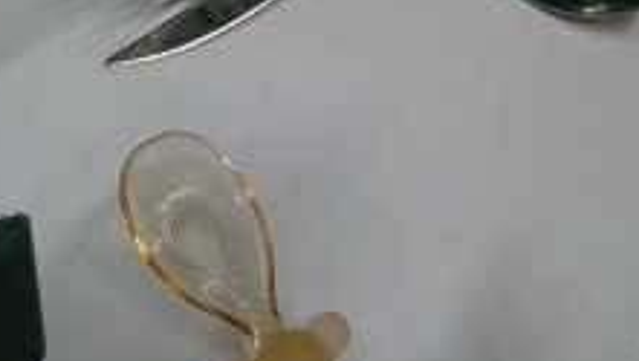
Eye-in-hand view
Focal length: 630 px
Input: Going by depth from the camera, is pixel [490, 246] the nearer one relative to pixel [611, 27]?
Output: Yes.
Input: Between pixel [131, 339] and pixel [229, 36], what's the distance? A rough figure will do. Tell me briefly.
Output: That's roughly 0.09 meters.
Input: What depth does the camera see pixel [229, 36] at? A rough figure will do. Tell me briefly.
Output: The camera is 0.18 meters from pixel [229, 36].
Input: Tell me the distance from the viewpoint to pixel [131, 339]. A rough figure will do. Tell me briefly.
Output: I'd say 0.12 meters.
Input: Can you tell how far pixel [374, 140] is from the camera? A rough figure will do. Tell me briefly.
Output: Pixel [374, 140] sits about 0.16 meters away.
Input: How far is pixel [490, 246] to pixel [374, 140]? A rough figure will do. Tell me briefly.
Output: 0.04 meters
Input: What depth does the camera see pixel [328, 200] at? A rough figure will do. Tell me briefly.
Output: Pixel [328, 200] sits about 0.15 meters away.
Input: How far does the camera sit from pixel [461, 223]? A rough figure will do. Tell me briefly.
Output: Roughly 0.15 meters from the viewpoint.
